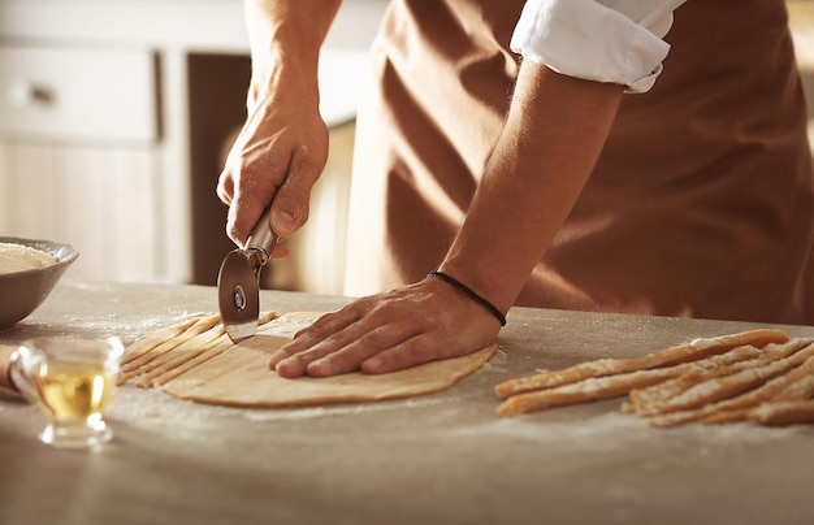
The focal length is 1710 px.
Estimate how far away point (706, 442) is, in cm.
118.5
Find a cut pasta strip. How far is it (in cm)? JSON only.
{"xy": [644, 363], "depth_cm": 132.6}
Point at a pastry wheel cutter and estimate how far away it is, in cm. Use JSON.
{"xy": [245, 281], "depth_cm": 142.5}
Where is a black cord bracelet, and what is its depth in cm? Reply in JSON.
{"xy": [470, 294], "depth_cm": 140.6}
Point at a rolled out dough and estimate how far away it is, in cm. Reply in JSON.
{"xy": [275, 390], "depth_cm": 127.3}
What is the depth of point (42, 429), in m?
1.205
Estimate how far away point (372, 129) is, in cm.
179.3
